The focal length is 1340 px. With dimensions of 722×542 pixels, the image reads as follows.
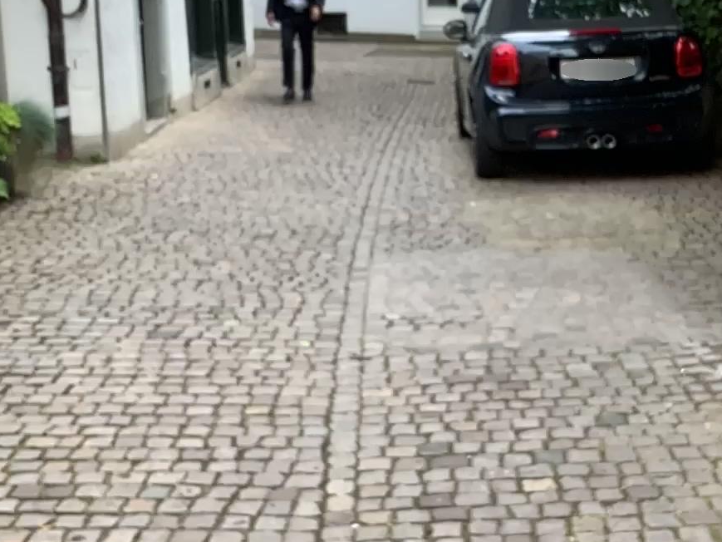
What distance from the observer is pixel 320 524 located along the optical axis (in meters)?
3.67

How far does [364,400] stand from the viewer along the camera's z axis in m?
4.69

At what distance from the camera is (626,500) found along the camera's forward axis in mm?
3720

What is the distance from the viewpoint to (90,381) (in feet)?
16.0
